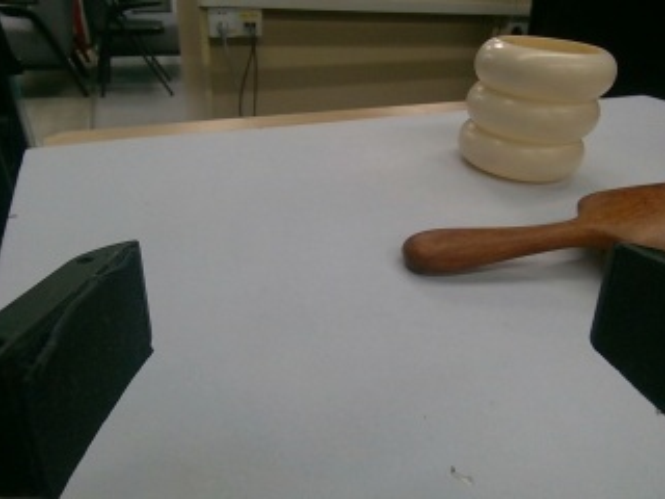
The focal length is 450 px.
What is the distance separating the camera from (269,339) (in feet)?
0.669

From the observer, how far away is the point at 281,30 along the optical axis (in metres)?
1.520

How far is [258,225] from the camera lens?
288 millimetres

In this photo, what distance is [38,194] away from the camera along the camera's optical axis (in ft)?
0.992

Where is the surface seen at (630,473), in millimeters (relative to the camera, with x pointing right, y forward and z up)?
(106, 161, -79)

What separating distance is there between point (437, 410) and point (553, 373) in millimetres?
60

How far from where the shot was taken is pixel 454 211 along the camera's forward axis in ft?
1.065

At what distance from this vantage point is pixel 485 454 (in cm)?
16.4

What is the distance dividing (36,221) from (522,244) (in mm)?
289

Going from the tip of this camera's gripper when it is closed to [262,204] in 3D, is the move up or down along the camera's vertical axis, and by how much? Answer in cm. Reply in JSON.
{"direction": "up", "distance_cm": 3.3}

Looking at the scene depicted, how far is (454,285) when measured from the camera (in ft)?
0.817

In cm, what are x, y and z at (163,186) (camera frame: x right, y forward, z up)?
(-12.4, 32.6, 4.6)

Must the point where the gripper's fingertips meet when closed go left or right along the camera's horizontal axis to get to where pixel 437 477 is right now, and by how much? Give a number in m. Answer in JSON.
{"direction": "right", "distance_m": 0.029}

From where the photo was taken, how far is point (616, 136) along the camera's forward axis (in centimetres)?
50.2

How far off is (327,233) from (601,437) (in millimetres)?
175

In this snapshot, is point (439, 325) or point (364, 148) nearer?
point (439, 325)

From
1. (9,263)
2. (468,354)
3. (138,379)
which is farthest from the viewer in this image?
(9,263)

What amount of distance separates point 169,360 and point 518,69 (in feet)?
1.018

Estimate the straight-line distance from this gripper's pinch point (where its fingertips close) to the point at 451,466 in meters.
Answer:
0.094

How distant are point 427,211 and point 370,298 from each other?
112 millimetres

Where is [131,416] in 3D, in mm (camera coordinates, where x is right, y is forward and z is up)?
(-74, 165, -62)

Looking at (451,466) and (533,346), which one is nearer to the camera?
(451,466)

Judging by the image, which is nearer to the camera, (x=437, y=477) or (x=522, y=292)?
(x=437, y=477)

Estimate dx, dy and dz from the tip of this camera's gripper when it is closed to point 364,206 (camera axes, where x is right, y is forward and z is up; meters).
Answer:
(0.015, 0.210, 0.032)

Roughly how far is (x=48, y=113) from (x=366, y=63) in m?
2.038

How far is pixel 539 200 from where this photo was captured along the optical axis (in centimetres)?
35.0

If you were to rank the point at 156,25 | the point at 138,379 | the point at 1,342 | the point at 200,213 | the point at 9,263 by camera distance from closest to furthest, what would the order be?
1. the point at 1,342
2. the point at 138,379
3. the point at 9,263
4. the point at 200,213
5. the point at 156,25
